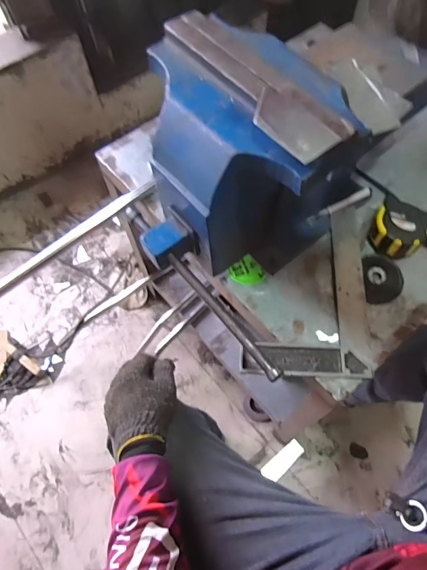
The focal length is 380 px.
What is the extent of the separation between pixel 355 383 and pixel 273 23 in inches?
63.17

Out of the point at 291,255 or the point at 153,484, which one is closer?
the point at 153,484

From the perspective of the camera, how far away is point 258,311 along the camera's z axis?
578 millimetres

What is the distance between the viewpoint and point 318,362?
0.53 meters

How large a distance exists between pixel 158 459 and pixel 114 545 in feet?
0.32

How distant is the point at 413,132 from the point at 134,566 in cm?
82.5

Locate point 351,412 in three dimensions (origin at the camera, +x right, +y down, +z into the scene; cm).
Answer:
(37.8, 35.0, 99.6)

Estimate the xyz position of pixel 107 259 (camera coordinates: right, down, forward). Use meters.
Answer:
(-0.341, -0.075, 1.260)

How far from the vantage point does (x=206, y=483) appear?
47.9 centimetres

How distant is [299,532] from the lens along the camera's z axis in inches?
17.21

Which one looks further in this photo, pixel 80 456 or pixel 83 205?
pixel 83 205

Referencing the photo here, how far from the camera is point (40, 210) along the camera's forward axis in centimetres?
133.7

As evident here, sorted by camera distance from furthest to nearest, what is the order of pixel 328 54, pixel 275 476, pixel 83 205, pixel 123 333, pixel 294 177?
pixel 83 205
pixel 123 333
pixel 275 476
pixel 328 54
pixel 294 177

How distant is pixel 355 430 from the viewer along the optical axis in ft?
3.21

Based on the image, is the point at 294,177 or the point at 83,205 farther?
the point at 83,205

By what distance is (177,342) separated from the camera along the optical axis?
1120mm

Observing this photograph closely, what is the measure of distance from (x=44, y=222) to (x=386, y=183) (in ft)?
3.54

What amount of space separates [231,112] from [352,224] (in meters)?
0.31

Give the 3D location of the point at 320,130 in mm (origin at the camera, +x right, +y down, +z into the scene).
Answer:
(105, -147, 381)

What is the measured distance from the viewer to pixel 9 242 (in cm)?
130.1

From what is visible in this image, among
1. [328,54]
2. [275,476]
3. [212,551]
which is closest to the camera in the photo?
[212,551]

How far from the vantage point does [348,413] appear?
1.00 m

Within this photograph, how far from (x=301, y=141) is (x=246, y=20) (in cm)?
146.4
